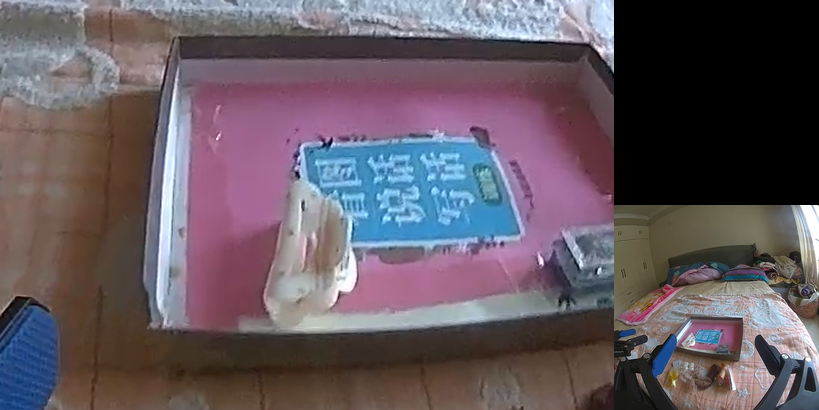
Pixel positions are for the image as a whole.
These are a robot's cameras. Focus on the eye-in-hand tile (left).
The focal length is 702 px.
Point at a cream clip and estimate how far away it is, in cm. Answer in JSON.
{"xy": [307, 259], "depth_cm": 32.9}
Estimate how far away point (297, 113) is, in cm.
45.5
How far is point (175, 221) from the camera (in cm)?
37.6
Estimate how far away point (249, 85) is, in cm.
47.0
